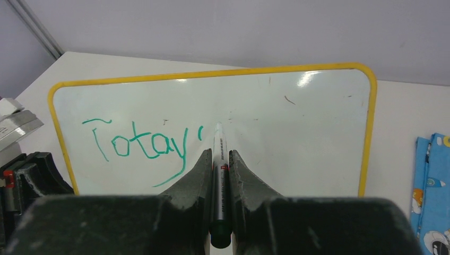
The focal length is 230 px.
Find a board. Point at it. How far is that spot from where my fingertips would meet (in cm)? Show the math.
Where the fingertips would meet: at (221, 154), depth ~ 15.0 cm
Board: at (135, 122), depth ~ 25.5 cm
Ahead = object depth - fingertip depth = 25.5 - 15.0 = 10.5 cm
Right of the fingertips ~ -9.7 cm
Down from the fingertips ~ -2.3 cm
Straight-line distance = sqrt(ahead**2 + right**2 + down**2) = sqrt(10.5**2 + (-9.7)**2 + (-2.3)**2) = 14.5 cm
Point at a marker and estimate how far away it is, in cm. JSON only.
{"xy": [221, 228], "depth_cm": 8.6}
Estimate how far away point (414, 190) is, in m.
0.37
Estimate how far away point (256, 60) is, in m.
0.61
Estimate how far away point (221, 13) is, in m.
0.53
